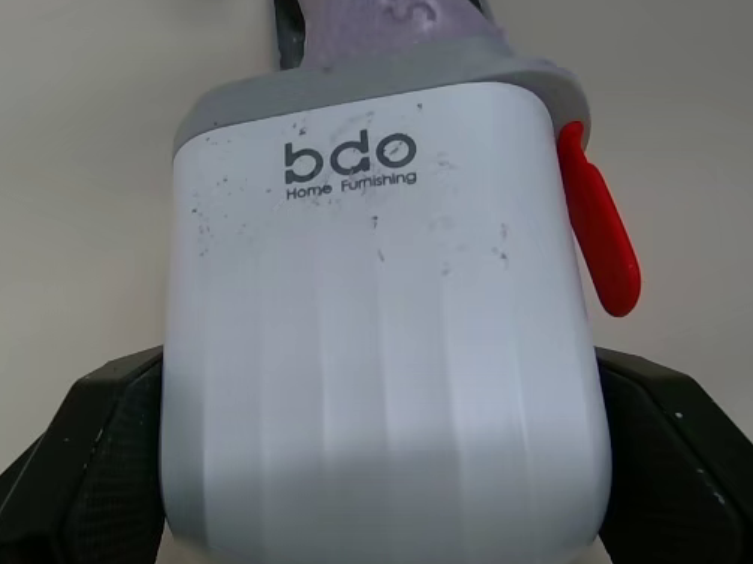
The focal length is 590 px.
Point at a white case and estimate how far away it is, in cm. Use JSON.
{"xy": [385, 443], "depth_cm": 7.0}
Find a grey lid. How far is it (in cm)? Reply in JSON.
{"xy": [431, 65], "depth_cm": 8.8}
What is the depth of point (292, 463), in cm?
7.1
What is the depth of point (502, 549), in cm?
6.8
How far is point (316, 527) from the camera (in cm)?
7.0
